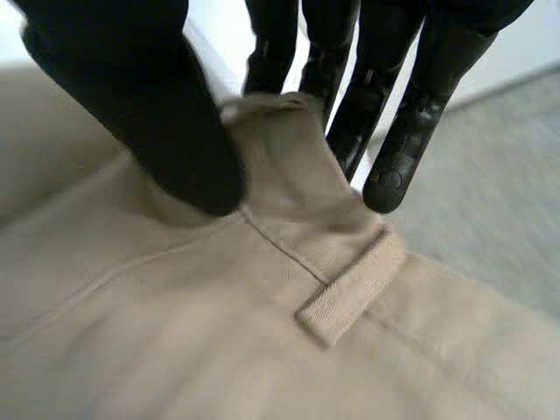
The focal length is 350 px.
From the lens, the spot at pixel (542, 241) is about 0.569 metres away.
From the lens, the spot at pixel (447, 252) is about 0.645 metres away.
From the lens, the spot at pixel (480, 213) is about 0.646 metres away.
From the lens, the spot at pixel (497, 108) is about 0.737 metres away.
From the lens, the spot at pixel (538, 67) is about 0.727 metres away.
